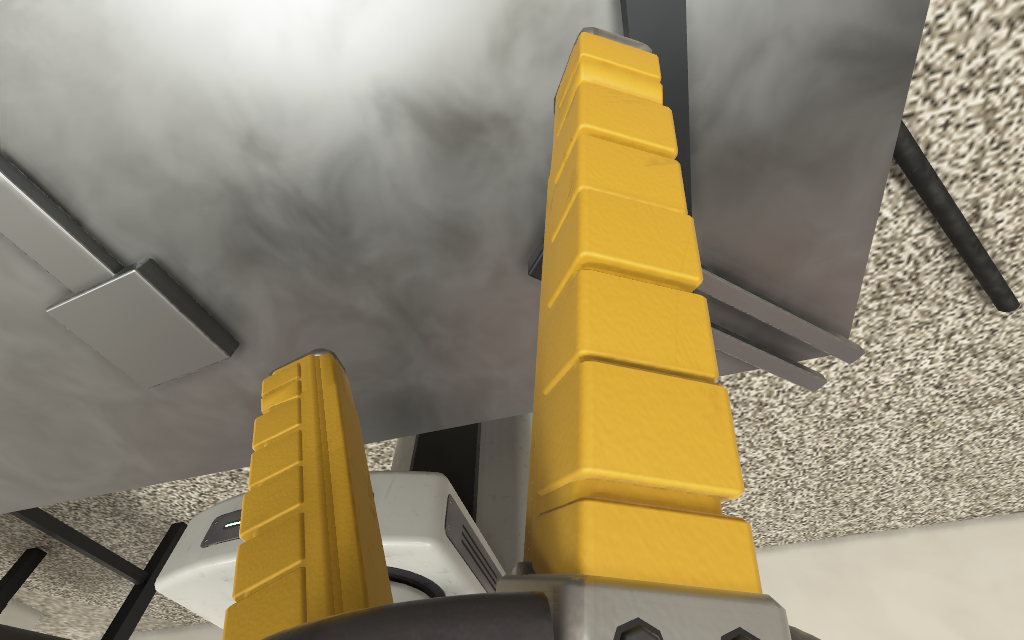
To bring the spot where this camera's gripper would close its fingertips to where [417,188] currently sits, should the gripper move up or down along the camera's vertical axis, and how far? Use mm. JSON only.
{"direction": "up", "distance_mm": 71}

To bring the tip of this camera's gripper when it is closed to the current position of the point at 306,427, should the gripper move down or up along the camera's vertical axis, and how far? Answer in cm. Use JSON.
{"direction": "down", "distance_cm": 2.8}

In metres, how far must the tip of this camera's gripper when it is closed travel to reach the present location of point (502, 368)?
0.188

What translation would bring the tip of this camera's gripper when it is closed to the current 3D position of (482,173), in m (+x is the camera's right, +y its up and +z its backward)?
(-0.016, 0.078, -0.098)

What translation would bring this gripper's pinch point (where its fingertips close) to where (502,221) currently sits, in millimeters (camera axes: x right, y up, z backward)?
(-6, 56, -115)

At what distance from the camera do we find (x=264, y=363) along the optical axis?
320mm

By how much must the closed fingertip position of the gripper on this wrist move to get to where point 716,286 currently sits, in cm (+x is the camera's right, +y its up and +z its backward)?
(11.8, 1.9, -11.9)

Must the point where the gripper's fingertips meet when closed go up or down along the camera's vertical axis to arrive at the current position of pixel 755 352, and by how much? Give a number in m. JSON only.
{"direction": "down", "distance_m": 0.022}

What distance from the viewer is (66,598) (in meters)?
2.487

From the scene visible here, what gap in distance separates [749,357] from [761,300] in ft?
0.151

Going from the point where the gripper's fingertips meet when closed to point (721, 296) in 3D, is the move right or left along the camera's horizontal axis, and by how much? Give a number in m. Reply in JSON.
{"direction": "right", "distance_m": 0.123}

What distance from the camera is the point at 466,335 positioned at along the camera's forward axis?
0.307m

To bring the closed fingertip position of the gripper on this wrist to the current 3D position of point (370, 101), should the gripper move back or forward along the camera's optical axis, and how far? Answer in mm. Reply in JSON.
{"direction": "forward", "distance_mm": 77}

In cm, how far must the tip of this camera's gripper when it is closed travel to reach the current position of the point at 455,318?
16.1

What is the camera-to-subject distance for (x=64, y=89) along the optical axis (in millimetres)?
213

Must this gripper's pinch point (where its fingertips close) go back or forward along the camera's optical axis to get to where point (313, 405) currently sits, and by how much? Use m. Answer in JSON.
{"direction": "back", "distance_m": 0.020}

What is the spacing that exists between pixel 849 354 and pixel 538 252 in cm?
22.2

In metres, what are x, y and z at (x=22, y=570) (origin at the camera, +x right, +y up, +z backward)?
(-2.275, -1.164, -2.077)

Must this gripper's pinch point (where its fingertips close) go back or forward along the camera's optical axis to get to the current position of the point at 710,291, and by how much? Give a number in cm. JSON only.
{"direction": "forward", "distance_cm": 12.1}

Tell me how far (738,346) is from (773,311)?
31 mm
